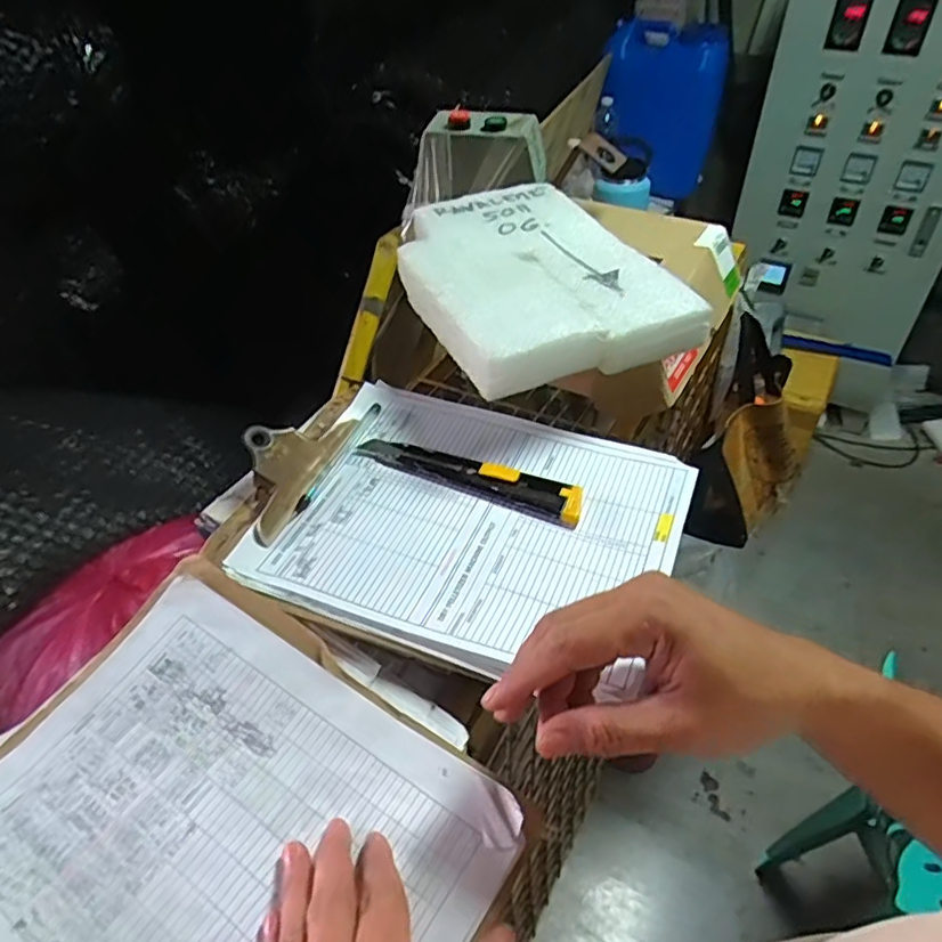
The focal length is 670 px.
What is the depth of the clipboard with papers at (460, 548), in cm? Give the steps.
Edge pixels: (224, 565), (695, 471)
Physical size ≈ 35.8 cm
Size in pixels = √((695 − 224)² + (565 − 471)²) = 480 px
Depth = focal length × physical size ÷ size in pixels = 670 × 35.8 ÷ 480 = 50.0 cm
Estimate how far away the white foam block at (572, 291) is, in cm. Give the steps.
Edge pixels: (410, 303), (710, 305)
Physical size ≈ 28.0 cm
Size in pixels = √((710 − 410)² + (305 − 303)²) = 300 px
Depth = focal length × physical size ÷ size in pixels = 670 × 28.0 ÷ 300 = 62.5 cm
